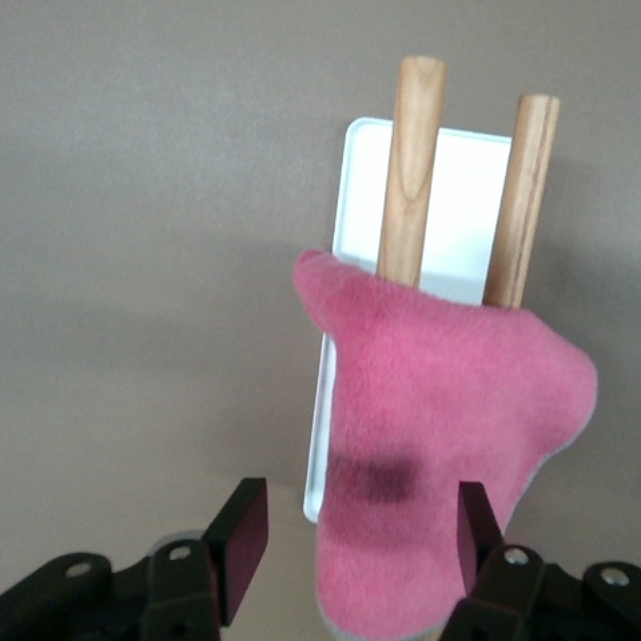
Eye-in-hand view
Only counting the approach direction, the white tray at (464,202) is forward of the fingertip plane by 13.8 cm.
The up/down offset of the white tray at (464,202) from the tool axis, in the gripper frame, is 12.0 cm up.
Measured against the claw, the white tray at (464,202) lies right.
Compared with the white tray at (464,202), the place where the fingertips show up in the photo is lower.
